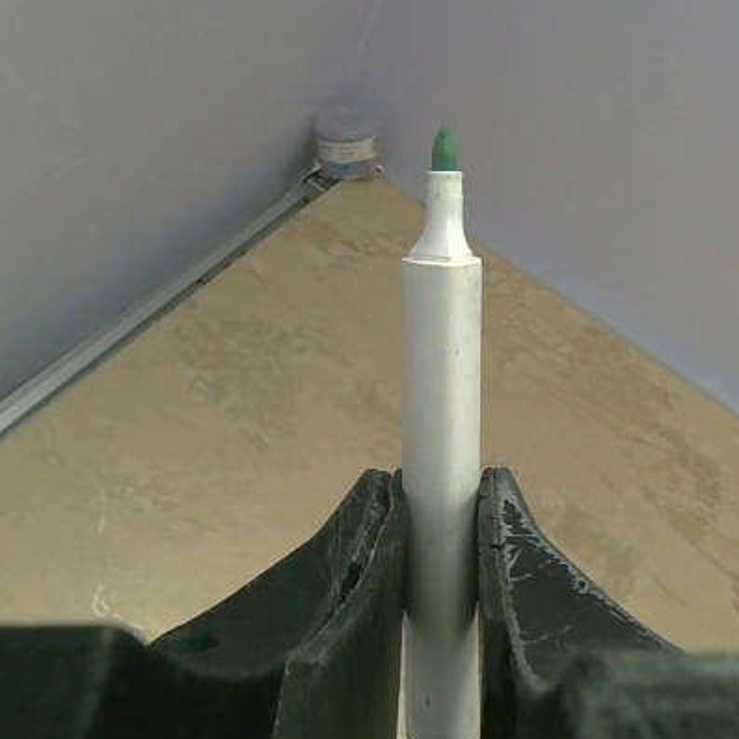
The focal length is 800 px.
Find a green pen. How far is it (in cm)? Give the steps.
Location: (442, 363)
Edge pixels: (403, 456), (479, 456)
Size in pixels = 479 − 403 = 76 px
Physical size ≈ 1.2 cm
Depth = focal length × physical size ÷ size in pixels = 800 × 1.2 ÷ 76 = 12.6 cm
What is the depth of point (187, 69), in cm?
50.2
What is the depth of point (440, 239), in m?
0.121
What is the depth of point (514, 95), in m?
0.716
